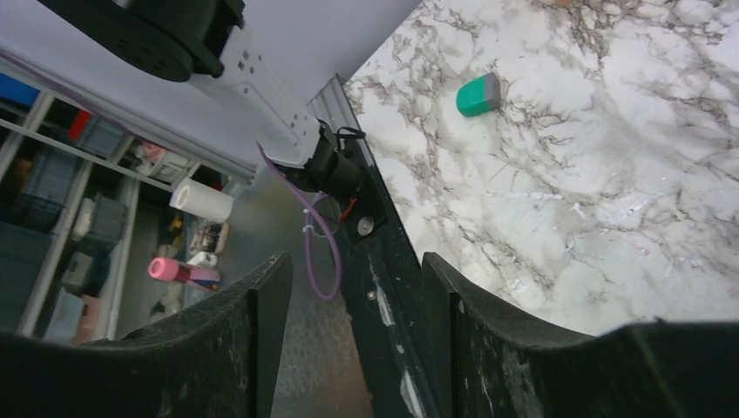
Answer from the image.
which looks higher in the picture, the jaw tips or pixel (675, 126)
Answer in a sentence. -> Pixel (675, 126) is higher in the picture.
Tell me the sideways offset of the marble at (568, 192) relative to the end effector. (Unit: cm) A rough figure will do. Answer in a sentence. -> Compared with the fingertips, the marble at (568, 192) sits off to the side by 20 centimetres to the right.
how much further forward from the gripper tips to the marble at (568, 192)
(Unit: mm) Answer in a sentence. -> In the pointing direction, the distance still to close between the jaws and the marble at (568, 192) is 172 millimetres.
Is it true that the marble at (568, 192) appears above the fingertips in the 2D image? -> Yes.
